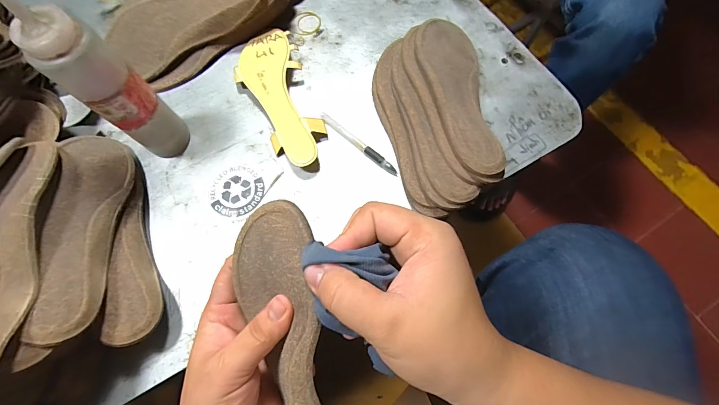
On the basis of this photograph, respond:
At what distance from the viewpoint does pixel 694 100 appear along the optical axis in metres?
1.025

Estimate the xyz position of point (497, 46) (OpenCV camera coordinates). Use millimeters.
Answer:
(199, -226, 486)

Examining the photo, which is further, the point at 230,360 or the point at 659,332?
the point at 659,332

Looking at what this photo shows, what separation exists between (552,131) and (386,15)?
0.973 feet

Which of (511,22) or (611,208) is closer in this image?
(611,208)

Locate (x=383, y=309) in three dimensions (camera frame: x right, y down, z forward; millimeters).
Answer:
(13, 60, 189)

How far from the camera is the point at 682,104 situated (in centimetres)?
105.0

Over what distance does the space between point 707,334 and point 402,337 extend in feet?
3.380

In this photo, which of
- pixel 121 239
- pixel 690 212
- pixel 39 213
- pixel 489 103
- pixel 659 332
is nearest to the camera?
pixel 659 332

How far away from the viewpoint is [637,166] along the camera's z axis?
885mm

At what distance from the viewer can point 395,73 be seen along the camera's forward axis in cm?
44.6

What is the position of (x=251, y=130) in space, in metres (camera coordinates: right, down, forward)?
(-0.148, -0.098, 0.460)

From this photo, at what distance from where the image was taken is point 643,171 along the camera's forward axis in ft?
2.900

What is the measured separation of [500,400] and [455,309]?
6.0 centimetres

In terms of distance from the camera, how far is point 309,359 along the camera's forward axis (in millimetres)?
227

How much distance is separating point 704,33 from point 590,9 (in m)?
0.939

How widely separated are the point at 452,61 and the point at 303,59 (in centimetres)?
21.2

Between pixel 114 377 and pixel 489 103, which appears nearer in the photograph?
pixel 114 377

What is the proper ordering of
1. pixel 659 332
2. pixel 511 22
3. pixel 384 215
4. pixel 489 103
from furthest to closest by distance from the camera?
1. pixel 511 22
2. pixel 489 103
3. pixel 659 332
4. pixel 384 215

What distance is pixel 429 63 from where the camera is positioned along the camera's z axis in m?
0.427

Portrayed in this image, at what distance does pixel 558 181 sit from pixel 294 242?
0.900 meters

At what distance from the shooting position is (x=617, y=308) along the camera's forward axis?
291mm

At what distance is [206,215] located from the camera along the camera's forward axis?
0.420 m
